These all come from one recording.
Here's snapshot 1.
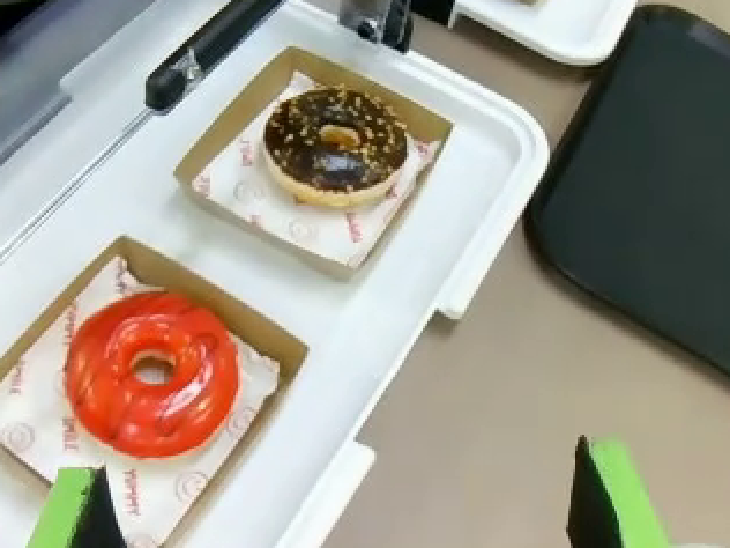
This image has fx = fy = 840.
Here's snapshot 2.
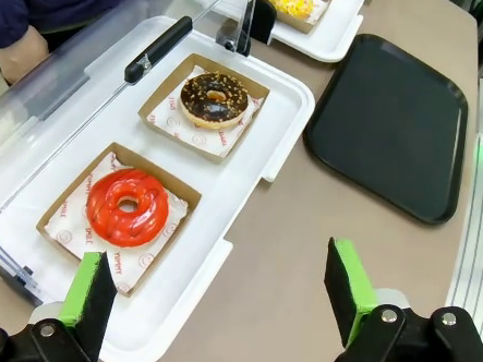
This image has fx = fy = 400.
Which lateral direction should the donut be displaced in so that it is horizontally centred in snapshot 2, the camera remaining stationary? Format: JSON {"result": "right"}
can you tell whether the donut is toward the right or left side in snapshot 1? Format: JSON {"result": "left"}
